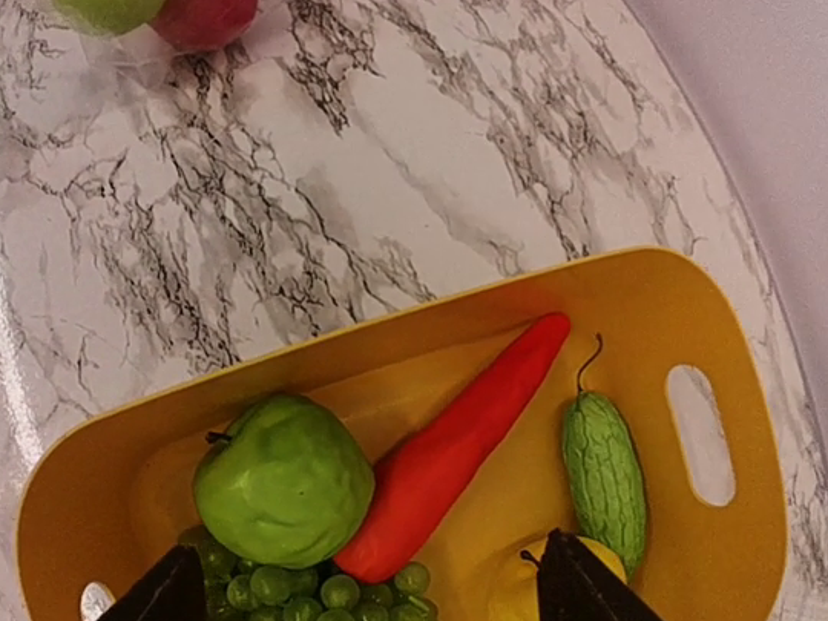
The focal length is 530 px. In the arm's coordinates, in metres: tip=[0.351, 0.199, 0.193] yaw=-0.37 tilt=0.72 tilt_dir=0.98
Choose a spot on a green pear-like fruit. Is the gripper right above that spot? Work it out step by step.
Green pear-like fruit: at (284, 494)
Going straight down, the gripper lands at: (311, 506)
Error right in the picture ≈ -0.011 m
Error up in the picture ≈ 0.005 m
Picture right, in the arm's axes = (cos(yaw), sin(yaw)) = (cos(-0.37), sin(-0.37)) = (0.932, -0.362)
Picture up, in the arm's axes = (-sin(yaw), cos(yaw)) = (0.362, 0.932)
Move = error right · picture right + error up · picture up = -0.011 · (0.932, -0.362) + 0.005 · (0.362, 0.932) = (-0.008, 0.009) m
New position = tip + move = (0.351, 0.199) + (-0.008, 0.009) = (0.343, 0.208) m
Length of the move = √((-0.008)² + 0.009²) = 0.012 m
Lined up (within 0.02 m)? 0.012 < 0.02, so yes
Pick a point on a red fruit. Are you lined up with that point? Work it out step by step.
Red fruit: at (212, 3)
Going straight down, the gripper lands at: (311, 506)
Error right in the picture ≈ -0.061 m
Error up in the picture ≈ 0.252 m
Picture right, in the arm's axes = (cos(yaw), sin(yaw)) = (cos(-0.37), sin(-0.37)) = (0.932, -0.362)
Picture up, in the arm's axes = (-sin(yaw), cos(yaw)) = (0.362, 0.932)
Move = error right · picture right + error up · picture up = -0.061 · (0.932, -0.362) + 0.252 · (0.362, 0.932) = (0.034, 0.257) m
New position = tip + move = (0.351, 0.199) + (0.034, 0.257) = (0.385, 0.456) m
Length of the move = √(0.034² + 0.257²) = 0.259 m
Lined up (within 0.02 m)? 0.259 ≥ 0.02, so no
